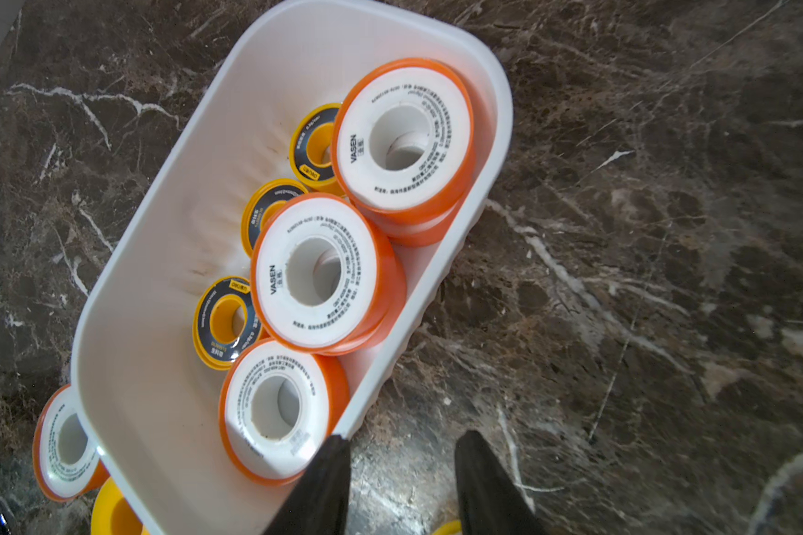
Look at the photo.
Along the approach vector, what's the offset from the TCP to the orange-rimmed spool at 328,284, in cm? 7.6 cm or so.
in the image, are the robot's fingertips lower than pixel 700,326 Yes.
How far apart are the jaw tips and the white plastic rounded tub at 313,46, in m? approx 0.201 m
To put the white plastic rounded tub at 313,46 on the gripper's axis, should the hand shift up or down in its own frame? It's up in the gripper's frame.
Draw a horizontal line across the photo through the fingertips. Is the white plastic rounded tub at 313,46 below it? No.
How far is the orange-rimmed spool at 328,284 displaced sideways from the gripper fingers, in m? Something like 0.039 m to the left.
